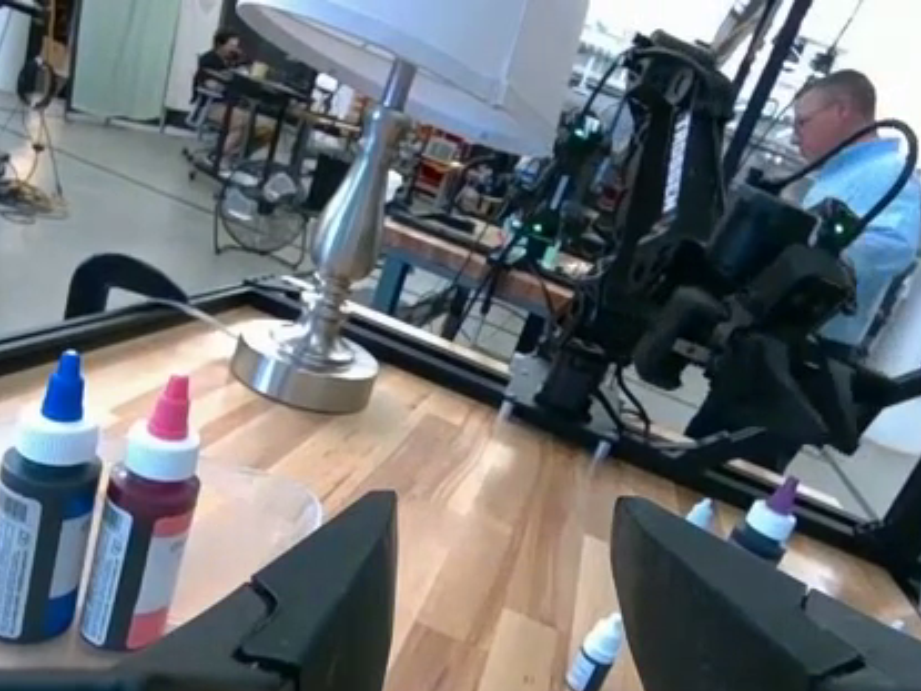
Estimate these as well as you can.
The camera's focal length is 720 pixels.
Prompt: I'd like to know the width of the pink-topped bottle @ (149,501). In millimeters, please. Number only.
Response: 32

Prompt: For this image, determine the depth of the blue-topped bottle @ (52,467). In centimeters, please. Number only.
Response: 25.9

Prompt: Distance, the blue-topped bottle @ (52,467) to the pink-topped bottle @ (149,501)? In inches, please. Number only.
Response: 1.4

